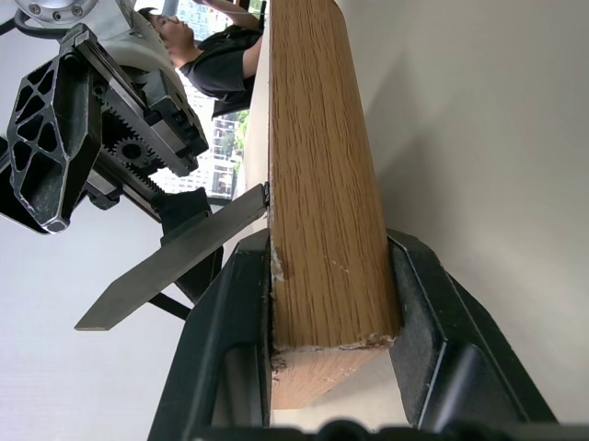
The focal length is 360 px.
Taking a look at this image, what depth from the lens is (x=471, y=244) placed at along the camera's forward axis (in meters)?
0.084

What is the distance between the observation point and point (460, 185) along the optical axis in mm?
94

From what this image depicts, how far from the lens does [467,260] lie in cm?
8.4

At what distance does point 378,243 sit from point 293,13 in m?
0.086

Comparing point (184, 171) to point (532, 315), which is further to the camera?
point (184, 171)

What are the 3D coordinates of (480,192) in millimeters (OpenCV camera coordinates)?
(46, -7, 89)

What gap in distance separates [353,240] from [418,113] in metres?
0.060

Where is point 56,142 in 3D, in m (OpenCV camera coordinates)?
(-0.080, -0.027, 0.121)

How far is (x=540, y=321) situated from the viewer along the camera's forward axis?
0.073m

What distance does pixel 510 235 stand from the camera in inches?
3.16

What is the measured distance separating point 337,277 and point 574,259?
0.047 metres

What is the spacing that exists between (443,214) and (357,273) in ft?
0.110

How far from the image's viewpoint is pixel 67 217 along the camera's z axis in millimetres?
110

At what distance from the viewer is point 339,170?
93 millimetres

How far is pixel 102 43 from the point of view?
0.588 feet

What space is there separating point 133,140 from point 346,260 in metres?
0.121

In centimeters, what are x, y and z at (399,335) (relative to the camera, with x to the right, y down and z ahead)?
(2.2, 2.4, 7.5)

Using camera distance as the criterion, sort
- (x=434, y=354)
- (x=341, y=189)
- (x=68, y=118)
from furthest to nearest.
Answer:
(x=68, y=118)
(x=341, y=189)
(x=434, y=354)

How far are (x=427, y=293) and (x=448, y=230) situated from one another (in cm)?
3.0

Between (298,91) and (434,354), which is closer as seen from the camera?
(434,354)

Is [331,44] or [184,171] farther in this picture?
[184,171]

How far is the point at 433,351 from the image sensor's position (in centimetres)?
6.3

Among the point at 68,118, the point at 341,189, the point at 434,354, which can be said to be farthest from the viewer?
the point at 68,118
